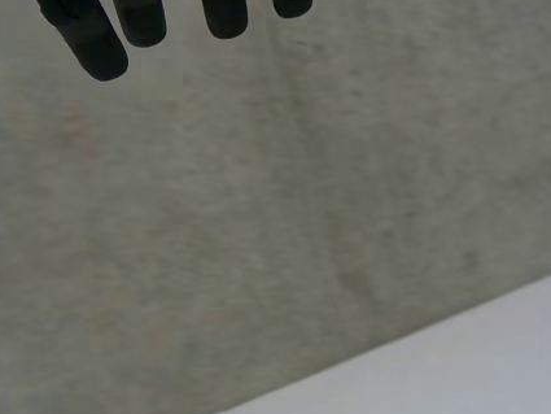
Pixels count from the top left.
- Range to the spot at pixel (371, 301)?
- The spot at pixel (371, 301) sits about 71.2 centimetres away.
- So how far away from us is the spot at pixel (403, 157) in this picture?
- 70.9 centimetres.
- From this vantage point, how far off is the spot at pixel (489, 22)?
- The spot at pixel (489, 22) sits about 72.3 centimetres away.
- Give me the depth of the spot at pixel (257, 171).
- Approximately 67.1 centimetres.
